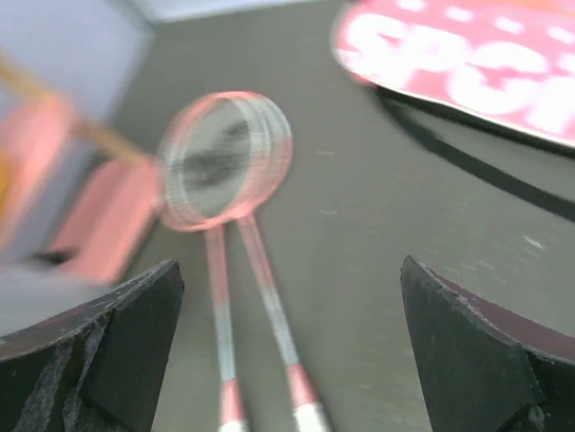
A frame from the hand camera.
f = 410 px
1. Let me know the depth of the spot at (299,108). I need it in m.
About 0.616 m
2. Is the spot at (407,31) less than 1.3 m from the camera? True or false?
True
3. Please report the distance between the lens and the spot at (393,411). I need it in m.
About 0.398 m
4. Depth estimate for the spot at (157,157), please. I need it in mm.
About 720 mm
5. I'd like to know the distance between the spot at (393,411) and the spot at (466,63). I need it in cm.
About 40.6 cm
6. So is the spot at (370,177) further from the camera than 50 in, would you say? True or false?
False
